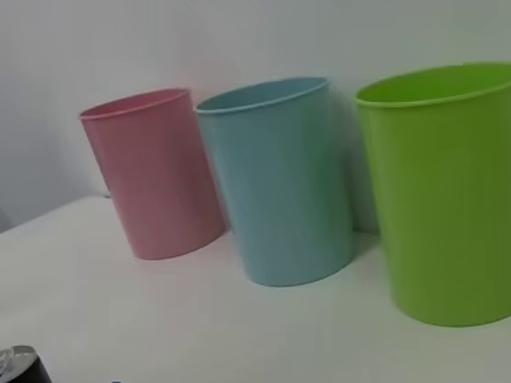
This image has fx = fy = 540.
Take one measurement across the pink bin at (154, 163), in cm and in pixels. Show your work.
Actual size ≈ 26.7 cm
Opposite edges: (132, 95), (175, 255)
Size in pixels = √((175 - 132)² + (255 - 95)²) = 166 px
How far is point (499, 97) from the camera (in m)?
0.431
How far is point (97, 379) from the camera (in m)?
0.555
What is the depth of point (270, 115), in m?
0.567
